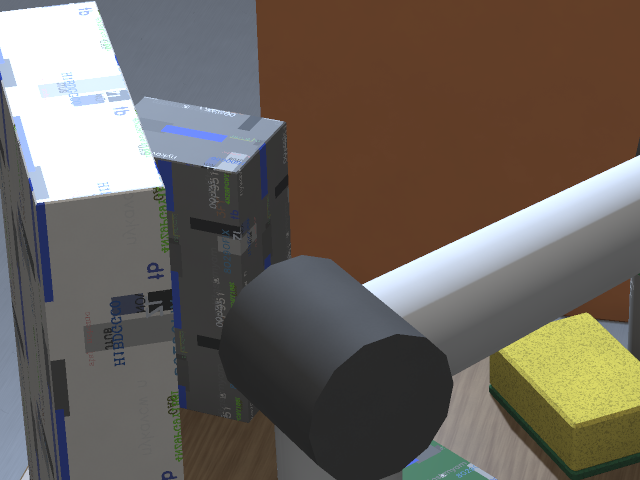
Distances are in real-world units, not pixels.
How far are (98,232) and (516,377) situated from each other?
1.337 ft

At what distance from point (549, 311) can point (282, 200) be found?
41.8cm

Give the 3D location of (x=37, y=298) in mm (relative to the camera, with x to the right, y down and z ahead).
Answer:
(-132, 27, 1200)

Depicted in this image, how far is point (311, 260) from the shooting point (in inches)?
39.55

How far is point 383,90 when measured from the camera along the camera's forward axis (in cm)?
279.9

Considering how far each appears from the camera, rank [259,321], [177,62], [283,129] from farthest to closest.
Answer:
[177,62] > [283,129] > [259,321]

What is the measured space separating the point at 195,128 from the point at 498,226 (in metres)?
0.404

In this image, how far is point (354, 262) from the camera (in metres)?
2.918

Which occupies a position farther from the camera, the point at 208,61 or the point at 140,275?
the point at 208,61

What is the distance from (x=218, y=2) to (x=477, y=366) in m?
2.144

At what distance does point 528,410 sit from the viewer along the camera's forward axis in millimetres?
1480

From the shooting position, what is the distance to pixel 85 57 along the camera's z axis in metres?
1.260

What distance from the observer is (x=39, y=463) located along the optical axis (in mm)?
1349

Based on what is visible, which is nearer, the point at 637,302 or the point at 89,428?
the point at 89,428

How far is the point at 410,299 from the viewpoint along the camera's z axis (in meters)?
1.011

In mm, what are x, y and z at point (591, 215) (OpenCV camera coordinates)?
(120, -11, 1135)

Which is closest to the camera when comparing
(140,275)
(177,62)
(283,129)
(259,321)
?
(259,321)

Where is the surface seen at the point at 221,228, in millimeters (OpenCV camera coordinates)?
(-55, -6, 1446)

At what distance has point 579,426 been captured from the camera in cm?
143.0

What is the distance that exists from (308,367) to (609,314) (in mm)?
1944

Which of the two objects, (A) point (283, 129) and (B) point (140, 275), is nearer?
(B) point (140, 275)

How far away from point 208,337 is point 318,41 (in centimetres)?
133.0

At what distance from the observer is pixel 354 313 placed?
3.177 feet
